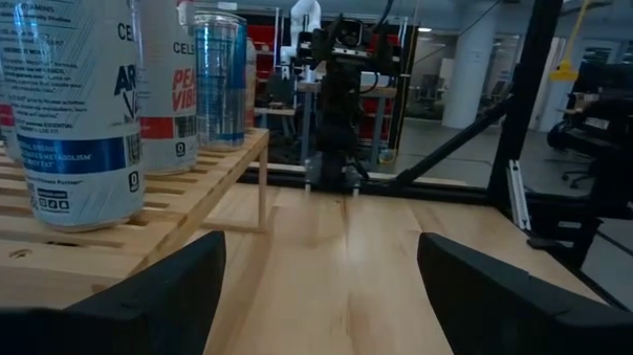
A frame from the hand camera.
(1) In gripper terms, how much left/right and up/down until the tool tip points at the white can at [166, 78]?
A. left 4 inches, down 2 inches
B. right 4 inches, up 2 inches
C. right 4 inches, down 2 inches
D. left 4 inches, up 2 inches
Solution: D
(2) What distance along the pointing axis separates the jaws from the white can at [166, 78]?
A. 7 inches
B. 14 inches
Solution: A
